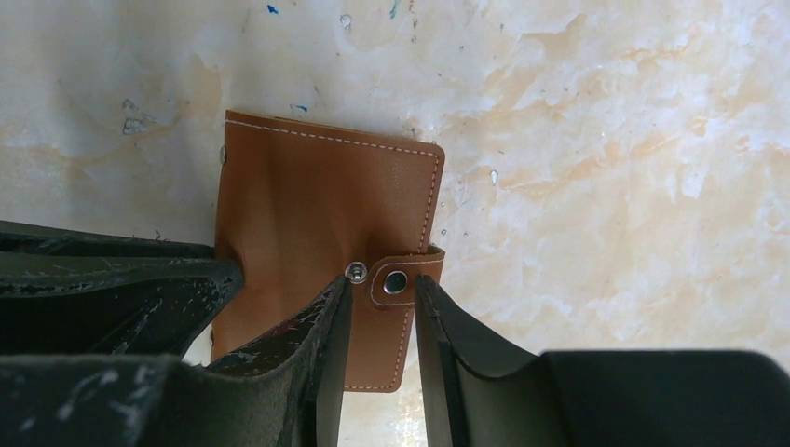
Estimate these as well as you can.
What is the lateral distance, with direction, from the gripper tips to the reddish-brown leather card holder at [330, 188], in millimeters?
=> 20 mm left
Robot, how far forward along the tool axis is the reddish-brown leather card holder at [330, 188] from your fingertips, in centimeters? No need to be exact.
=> 3 cm
